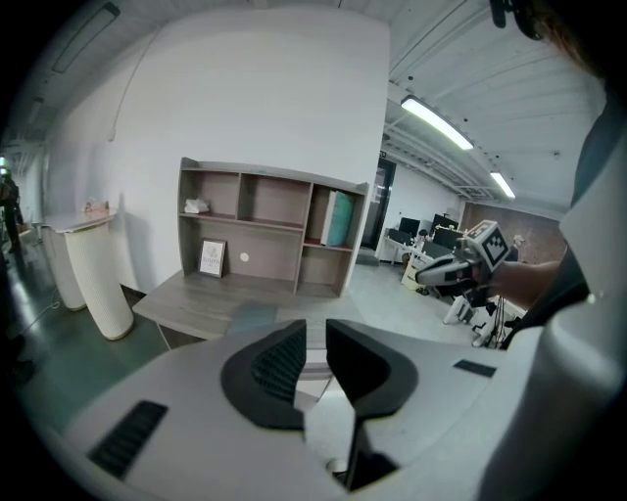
- Depth order question: does the surface at (x=395, y=268) come after the surface at (x=232, y=170) going away from the camera?
= Yes
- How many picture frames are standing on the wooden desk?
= One picture frame.
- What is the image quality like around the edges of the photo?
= The edges are dark and the view is curved, as with a fisheye lens.
- Can you tell how far the spot at (x=252, y=314) is from the camera? In millimetres, please. Leave out the unit.
= 540
- Quick one: depth of the surface at (x=270, y=237)? In millimetres, please. Leave out the unit.
= 776
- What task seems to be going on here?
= Someone seems to be using hand-held grippers at a desk with shelves, perhaps to handle or arrange the items there.
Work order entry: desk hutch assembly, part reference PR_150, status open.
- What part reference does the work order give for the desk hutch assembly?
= The work order gives the part reference PR_150.
